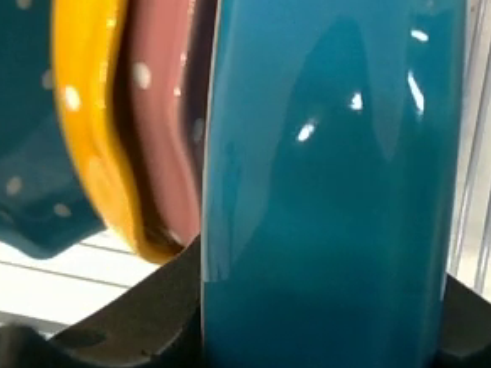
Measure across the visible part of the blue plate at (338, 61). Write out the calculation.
Real size ≈ 2.7 cm
Opposite edges: (212, 90), (460, 107)
Size in pixels = √((460 − 212)² + (107 − 90)²) = 249 px
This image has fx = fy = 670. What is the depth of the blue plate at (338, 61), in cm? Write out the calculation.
Distance from the camera = focal length × real size / size in pixels = 670 × 2.7 / 249 = 7.3 cm
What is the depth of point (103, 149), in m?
0.165
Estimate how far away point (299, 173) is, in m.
0.069
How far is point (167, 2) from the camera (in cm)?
15.7
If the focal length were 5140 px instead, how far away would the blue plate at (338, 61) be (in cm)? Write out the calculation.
Distance from the camera = focal length × real size / size in pixels = 5140 × 2.7 / 249 = 55.7 cm
